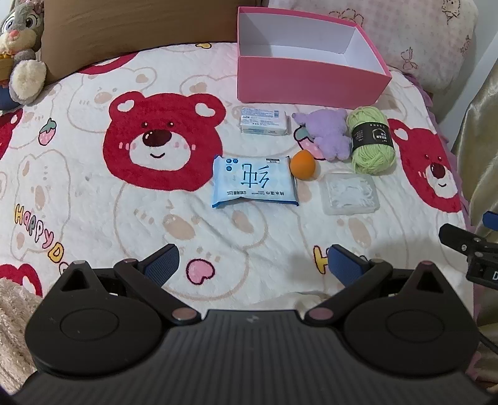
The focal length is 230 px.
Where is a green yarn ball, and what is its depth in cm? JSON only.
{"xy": [370, 159], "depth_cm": 34.8}
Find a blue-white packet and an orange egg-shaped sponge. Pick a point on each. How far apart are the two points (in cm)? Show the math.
Blue-white packet: at (261, 179), depth ~ 34.6 cm
Orange egg-shaped sponge: at (303, 165), depth ~ 35.2 cm
Difference across the image ~ 6.9 cm
Depth difference = 35.2 - 34.6 = 0.6 cm
Straight-line distance = sqrt(difference across the image**2 + depth difference**2) = sqrt(6.9**2 + 0.6**2) = 6.9 cm
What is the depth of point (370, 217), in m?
0.359
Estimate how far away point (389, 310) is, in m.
0.055
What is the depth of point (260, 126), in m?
0.382
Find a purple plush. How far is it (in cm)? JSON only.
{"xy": [326, 125], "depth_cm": 37.4}
